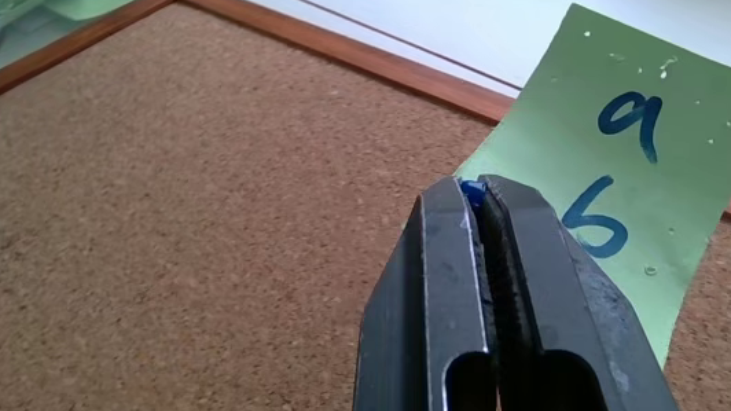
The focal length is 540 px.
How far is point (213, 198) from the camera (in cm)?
20.7
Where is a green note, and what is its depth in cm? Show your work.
Location: (638, 160)
Opposite edges: (497, 128), (715, 225)
Apparent span = sqrt((715 - 497)^2 + (225 - 128)^2) = 239 px
True span: about 5.5 cm
Depth = focal length * true span / apparent span = 540 * 5.5 / 239 = 12.4 cm
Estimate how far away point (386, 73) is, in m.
0.254
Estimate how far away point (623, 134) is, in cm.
12.3
